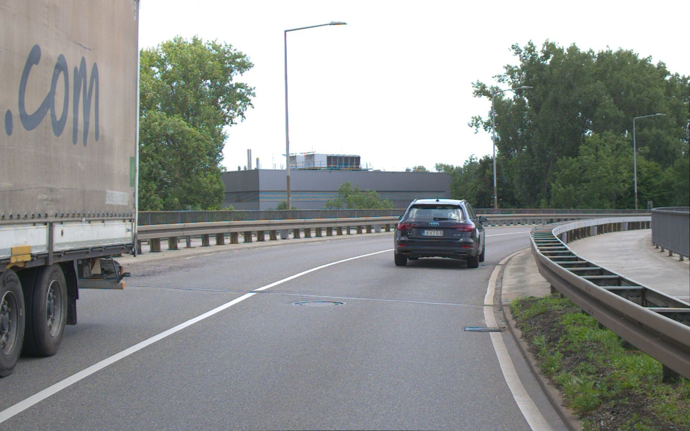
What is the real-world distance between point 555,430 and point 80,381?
433cm

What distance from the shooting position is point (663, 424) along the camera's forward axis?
745cm

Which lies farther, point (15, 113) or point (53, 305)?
point (53, 305)

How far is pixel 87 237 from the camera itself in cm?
1158

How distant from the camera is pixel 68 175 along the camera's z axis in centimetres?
1100

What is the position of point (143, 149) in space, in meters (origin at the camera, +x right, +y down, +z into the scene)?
(-2.24, -0.68, 13.84)

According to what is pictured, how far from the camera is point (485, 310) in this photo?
16603mm

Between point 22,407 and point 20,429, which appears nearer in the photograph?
point 20,429

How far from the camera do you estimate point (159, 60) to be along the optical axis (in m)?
14.7

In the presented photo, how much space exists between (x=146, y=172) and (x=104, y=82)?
1919 millimetres

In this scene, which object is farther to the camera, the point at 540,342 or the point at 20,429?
the point at 540,342

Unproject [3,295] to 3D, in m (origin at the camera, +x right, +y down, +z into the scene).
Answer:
(-2.72, 0.67, 9.84)

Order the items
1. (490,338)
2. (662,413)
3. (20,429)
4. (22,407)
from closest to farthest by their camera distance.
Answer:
(662,413)
(20,429)
(22,407)
(490,338)

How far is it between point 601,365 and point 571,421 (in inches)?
60.7

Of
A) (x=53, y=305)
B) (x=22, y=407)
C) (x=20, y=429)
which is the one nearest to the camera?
(x=20, y=429)

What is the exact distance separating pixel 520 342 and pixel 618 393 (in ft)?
15.3

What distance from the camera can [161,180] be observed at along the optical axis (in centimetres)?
1479

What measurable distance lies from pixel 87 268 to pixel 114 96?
1932mm

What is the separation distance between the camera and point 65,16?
1093 cm

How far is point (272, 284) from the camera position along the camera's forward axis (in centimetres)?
2087

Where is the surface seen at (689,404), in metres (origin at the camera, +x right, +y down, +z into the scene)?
(2.26, 1.25, 8.03)

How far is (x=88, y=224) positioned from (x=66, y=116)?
44.2 inches

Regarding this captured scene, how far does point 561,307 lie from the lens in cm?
1443
